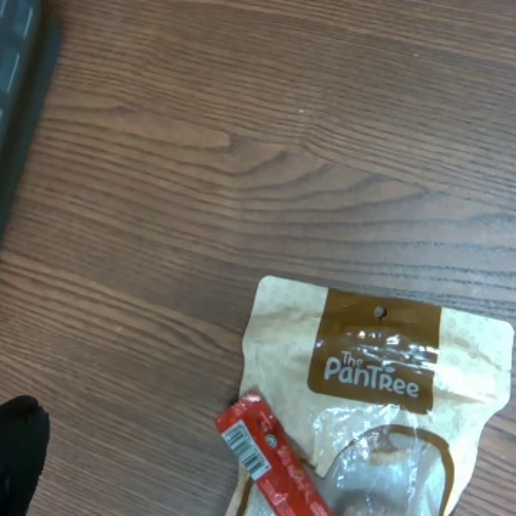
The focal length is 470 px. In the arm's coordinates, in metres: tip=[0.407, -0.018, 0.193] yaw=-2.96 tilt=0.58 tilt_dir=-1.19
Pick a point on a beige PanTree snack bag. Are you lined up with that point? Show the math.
Beige PanTree snack bag: pixel (377, 371)
Spot straight below the gripper: (322, 351)
Gap right in the image ≈ 0.033 m
Gap up in the image ≈ -0.011 m
Image right, in the arm's axes = (cos(yaw), sin(yaw)) = (cos(-2.96), sin(-2.96)) = (-0.984, -0.181)
Image up, in the arm's axes = (-sin(yaw), cos(yaw)) = (0.181, -0.984)
Move = gap right × image right + gap up × image up = 0.033 × (-0.984, -0.181) + (-0.011) × (0.181, -0.984) = (-0.034, 0.005) m
New position = tip + move = (0.407, -0.018) + (-0.034, 0.005) = (0.373, -0.013) m
Length of the move = √((-0.034)² + 0.005²) = 0.034 m
Lined up (within 0.02 m)? 0.034 ≥ 0.02, so no
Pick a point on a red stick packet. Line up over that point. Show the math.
Red stick packet: pixel (250, 429)
Spot straight below the gripper: (322, 351)
Gap right in the image ≈ -0.043 m
Gap up in the image ≈ -0.047 m
Image right, in the arm's axes = (cos(yaw), sin(yaw)) = (cos(-2.96), sin(-2.96)) = (-0.984, -0.181)
Image up, in the arm's axes = (-sin(yaw), cos(yaw)) = (0.181, -0.984)
Move = gap right × image right + gap up × image up = -0.043 × (-0.984, -0.181) + (-0.047) × (0.181, -0.984) = (0.034, 0.054) m
New position = tip + move = (0.407, -0.018) + (0.034, 0.054) = (0.441, 0.036) m
Length of the move = √(0.034² + 0.054²) = 0.064 m
Lined up before moving (within 0.02 m)? 0.064 ≥ 0.02, so no
